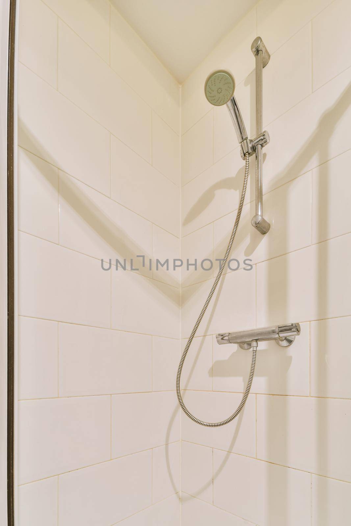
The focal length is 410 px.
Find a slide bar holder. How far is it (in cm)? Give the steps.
Position in the image: (260, 64)
Edge pixels: (259, 36), (262, 233)
Size in pixels = sqrt((262 - 259)^2 + (233 - 36)^2) = 197 px
Actual size ≈ 66.1 cm
Depth = focal length * actual size / size in pixels = 410 * 66.1 / 197 = 137.6 cm
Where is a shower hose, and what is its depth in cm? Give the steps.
Position in the image: (201, 318)
Edge pixels: (205, 425), (247, 154)
Size in pixels = sqrt((247 - 205)^2 + (425 - 154)^2) = 274 px
Actual size ≈ 89.2 cm
Depth = focal length * actual size / size in pixels = 410 * 89.2 / 274 = 133.5 cm
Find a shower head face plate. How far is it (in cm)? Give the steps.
Position in the image: (219, 87)
Edge pixels: (215, 105), (223, 70)
Size in pixels = sqrt((223 - 215)^2 + (105 - 70)^2) = 36 px
Actual size ≈ 10.4 cm
Depth = focal length * actual size / size in pixels = 410 * 10.4 / 36 = 118.4 cm
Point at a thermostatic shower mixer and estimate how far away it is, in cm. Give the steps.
Position in the image: (262, 335)
Edge pixels: (216, 340), (300, 332)
Size in pixels = sqrt((300 - 216)^2 + (340 - 332)^2) = 84 px
Actual size ≈ 25.2 cm
Depth = focal length * actual size / size in pixels = 410 * 25.2 / 84 = 123.0 cm
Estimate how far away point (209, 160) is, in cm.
162.7
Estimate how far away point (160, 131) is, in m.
1.68
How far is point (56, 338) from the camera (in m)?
1.17
